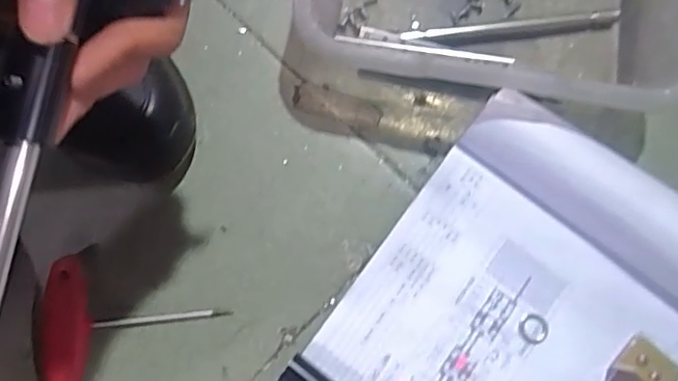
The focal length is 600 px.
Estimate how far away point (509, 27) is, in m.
0.46
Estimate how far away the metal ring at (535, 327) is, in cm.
40.9
